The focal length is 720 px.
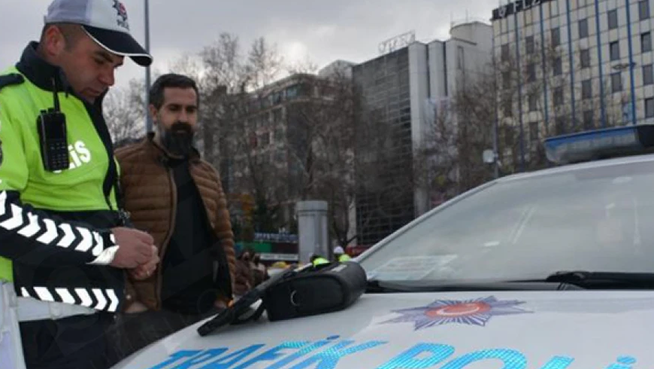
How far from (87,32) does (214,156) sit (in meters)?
43.0

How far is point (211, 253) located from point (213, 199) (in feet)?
0.74

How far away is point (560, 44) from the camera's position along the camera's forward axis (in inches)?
1745

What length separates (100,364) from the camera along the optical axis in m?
2.01

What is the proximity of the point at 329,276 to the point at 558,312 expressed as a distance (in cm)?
61

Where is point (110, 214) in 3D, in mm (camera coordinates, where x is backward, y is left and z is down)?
(-2114, 639, 90)

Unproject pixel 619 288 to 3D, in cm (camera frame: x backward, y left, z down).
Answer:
(-179, -71, 25)

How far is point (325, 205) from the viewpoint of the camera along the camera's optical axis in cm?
1783

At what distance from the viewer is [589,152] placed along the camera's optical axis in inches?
110

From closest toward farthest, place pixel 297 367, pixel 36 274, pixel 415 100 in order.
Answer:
1. pixel 297 367
2. pixel 36 274
3. pixel 415 100

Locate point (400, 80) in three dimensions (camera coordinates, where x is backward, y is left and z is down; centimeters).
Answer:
(-6527, -657, -928)

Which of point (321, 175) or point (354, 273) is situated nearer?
point (354, 273)

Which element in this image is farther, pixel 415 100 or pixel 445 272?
pixel 415 100

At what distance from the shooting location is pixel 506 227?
232 cm

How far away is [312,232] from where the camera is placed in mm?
17642

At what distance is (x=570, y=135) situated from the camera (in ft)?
9.46

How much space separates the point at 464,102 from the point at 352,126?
7528 mm

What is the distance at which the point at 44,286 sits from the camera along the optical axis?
6.15 feet

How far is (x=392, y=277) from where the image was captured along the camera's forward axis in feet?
7.45

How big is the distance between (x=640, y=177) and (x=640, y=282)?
603mm

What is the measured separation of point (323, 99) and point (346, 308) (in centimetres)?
4269

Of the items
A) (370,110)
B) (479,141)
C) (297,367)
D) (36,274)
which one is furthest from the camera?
(370,110)

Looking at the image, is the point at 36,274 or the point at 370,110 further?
the point at 370,110
